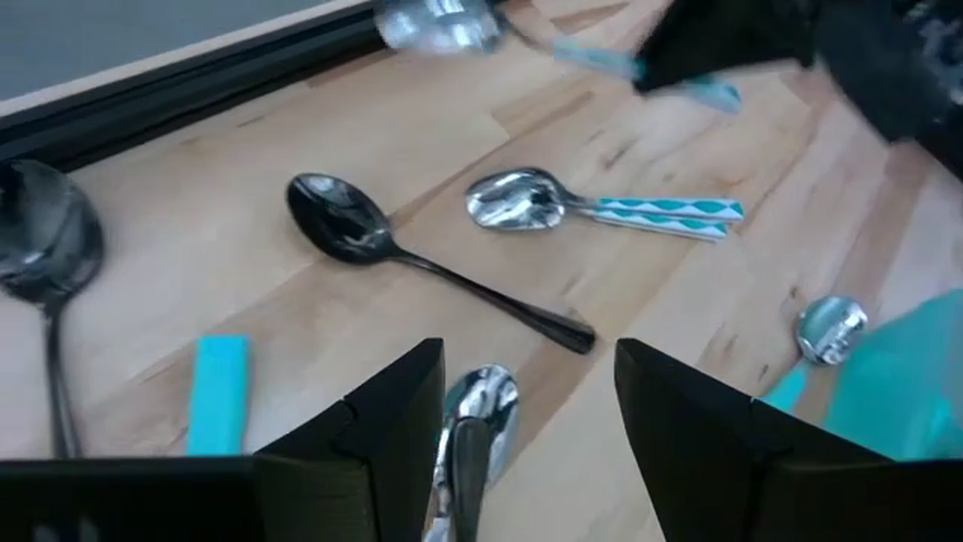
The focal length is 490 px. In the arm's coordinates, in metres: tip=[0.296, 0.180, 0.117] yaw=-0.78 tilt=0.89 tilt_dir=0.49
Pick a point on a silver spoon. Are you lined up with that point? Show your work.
Silver spoon: at (480, 407)
Where the gripper would land if it went straight down: (417, 445)
Offset right in the picture ≈ 0.023 m
Offset up in the picture ≈ 0.014 m
Picture right, in the arm's axes = (cos(yaw), sin(yaw)) = (cos(-0.78), sin(-0.78)) = (0.711, -0.703)
Picture up, in the arm's axes = (-sin(yaw), cos(yaw)) = (0.703, 0.711)
Move = offset right · picture right + offset up · picture up = 0.023 · (0.711, -0.703) + 0.014 · (0.703, 0.711) = (0.026, -0.006) m
Target = tip + move = (0.296, 0.180) + (0.026, -0.006) = (0.322, 0.174) m
Distance to move = √(0.026² + (-0.006)²) = 0.027 m
Lined up (within 0.02 m)? 0.027 ≥ 0.02, so no
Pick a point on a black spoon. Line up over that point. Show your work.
Black spoon: at (354, 228)
Where the gripper would land if it went straight down: (417, 445)
Offset right in the picture ≈ -0.040 m
Offset up in the picture ≈ 0.091 m
Picture right, in the arm's axes = (cos(yaw), sin(yaw)) = (cos(-0.78), sin(-0.78)) = (0.711, -0.703)
Picture up, in the arm's axes = (-sin(yaw), cos(yaw)) = (0.703, 0.711)
Move = offset right · picture right + offset up · picture up = -0.040 · (0.711, -0.703) + 0.091 · (0.703, 0.711) = (0.036, 0.093) m
Target = tip + move = (0.296, 0.180) + (0.036, 0.093) = (0.332, 0.273) m
Distance to move = √(0.036² + 0.093²) = 0.100 m
Lined up before the move (within 0.02 m)? 0.100 ≥ 0.02, so no
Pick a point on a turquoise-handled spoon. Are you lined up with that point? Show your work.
Turquoise-handled spoon: at (604, 210)
Where the gripper would land if it went straight down: (417, 445)
Offset right in the picture ≈ 0.106 m
Offset up in the picture ≈ 0.142 m
Picture right, in the arm's axes = (cos(yaw), sin(yaw)) = (cos(-0.78), sin(-0.78)) = (0.711, -0.703)
Picture up, in the arm's axes = (-sin(yaw), cos(yaw)) = (0.703, 0.711)
Move = offset right · picture right + offset up · picture up = 0.106 · (0.711, -0.703) + 0.142 · (0.703, 0.711) = (0.175, 0.026) m
Target = tip + move = (0.296, 0.180) + (0.175, 0.026) = (0.471, 0.206) m
Distance to move = √(0.175² + 0.026²) = 0.177 m
Lined up (within 0.02 m)? 0.177 ≥ 0.02, so no
